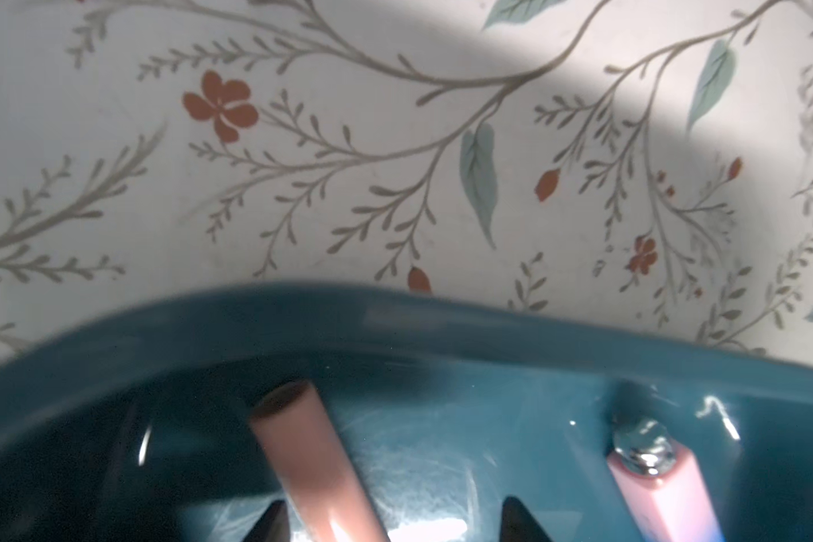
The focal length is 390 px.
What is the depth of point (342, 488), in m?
0.096
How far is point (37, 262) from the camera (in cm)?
8.3
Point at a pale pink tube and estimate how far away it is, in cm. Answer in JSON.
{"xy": [306, 480], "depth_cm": 9.3}
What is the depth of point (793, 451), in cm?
13.0
